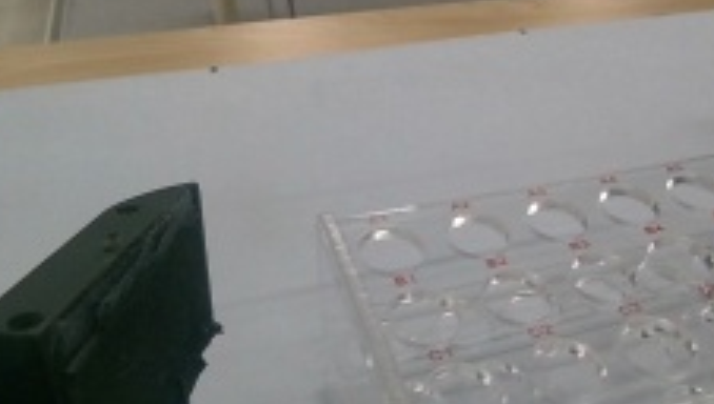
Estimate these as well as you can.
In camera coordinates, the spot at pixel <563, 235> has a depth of 7 in.
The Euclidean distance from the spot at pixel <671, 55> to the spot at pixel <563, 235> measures 12 in.
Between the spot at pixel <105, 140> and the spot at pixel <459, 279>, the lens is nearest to the spot at pixel <459, 279>.
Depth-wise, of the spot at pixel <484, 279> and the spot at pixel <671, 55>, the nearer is the spot at pixel <484, 279>.
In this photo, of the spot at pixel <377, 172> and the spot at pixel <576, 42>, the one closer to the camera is the spot at pixel <377, 172>.
